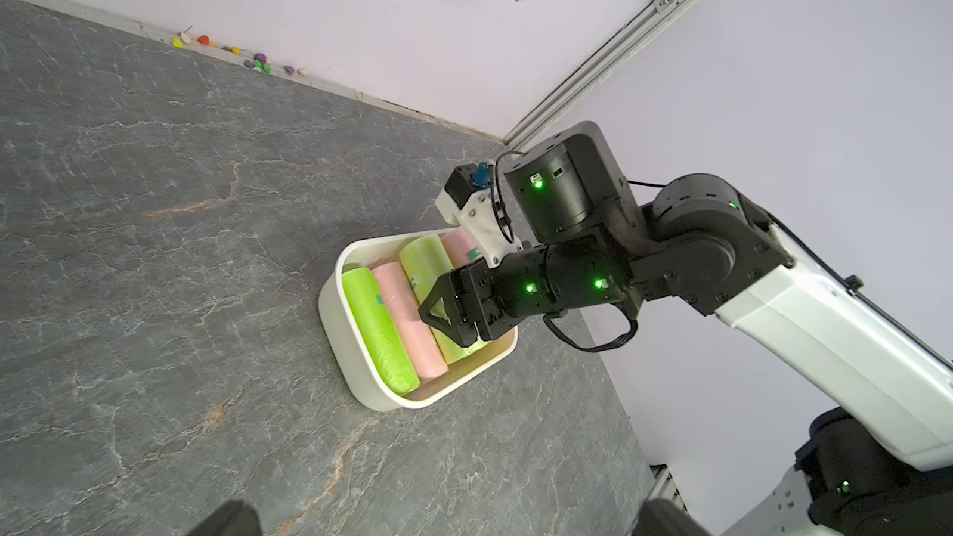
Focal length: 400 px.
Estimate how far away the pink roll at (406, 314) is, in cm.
40.0
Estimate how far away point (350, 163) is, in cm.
52.9
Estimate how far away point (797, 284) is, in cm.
23.7
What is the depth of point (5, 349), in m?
0.252
